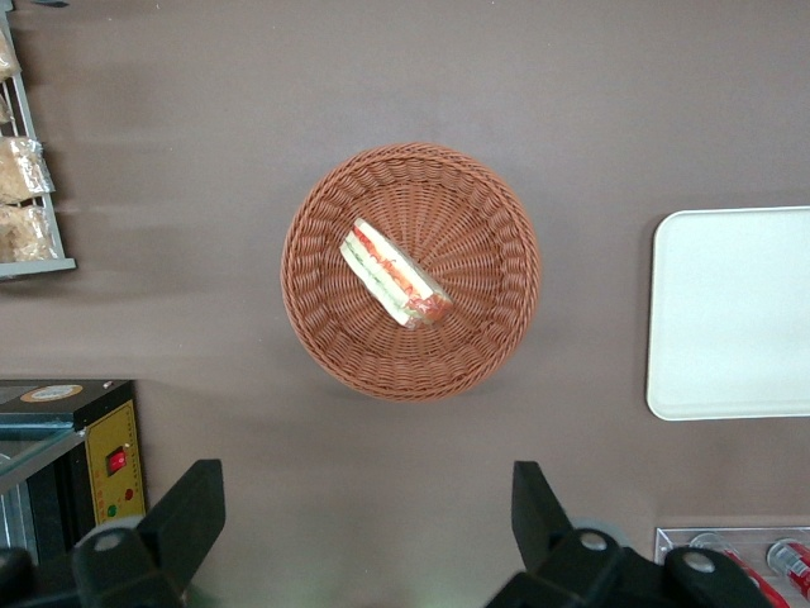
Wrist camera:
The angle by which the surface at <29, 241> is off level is 13°.
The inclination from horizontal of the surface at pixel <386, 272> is 42°.
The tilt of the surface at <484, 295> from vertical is 83°.
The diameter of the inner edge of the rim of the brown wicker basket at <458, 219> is 11 inches.
